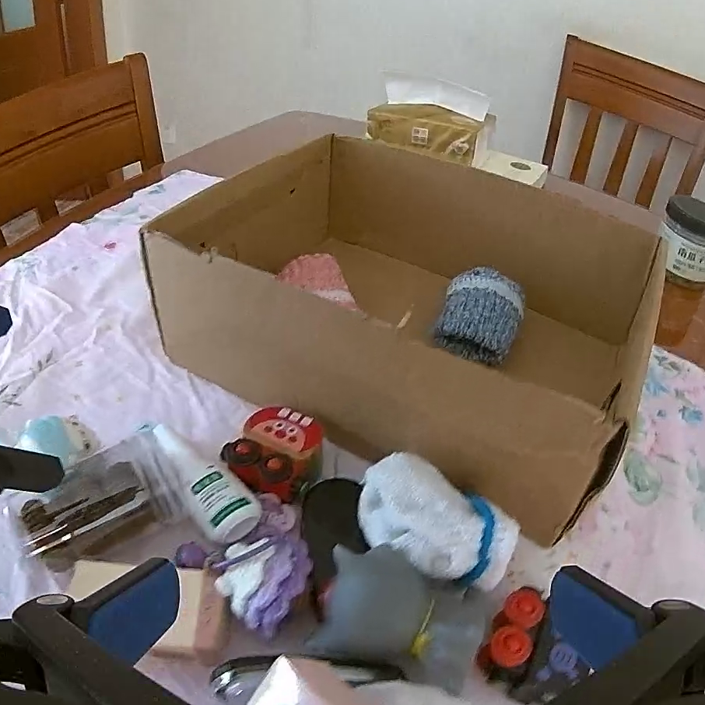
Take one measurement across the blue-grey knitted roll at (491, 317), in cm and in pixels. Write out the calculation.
Physical size ≈ 5.5 cm
Opposite edges: (445, 301), (518, 327)
Size in the image = √((518 − 445)² + (327 − 301)²) = 77 px
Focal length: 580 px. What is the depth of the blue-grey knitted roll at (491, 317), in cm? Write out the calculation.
Distance = focal length × physical size / size in the image = 580 × 5.5 / 77 = 41.4 cm
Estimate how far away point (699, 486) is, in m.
0.341
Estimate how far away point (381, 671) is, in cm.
23.4
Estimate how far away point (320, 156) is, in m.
0.439
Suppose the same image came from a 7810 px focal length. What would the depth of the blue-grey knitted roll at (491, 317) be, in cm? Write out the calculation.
Distance = focal length × physical size / size in the image = 7810 × 5.5 / 77 = 557.9 cm
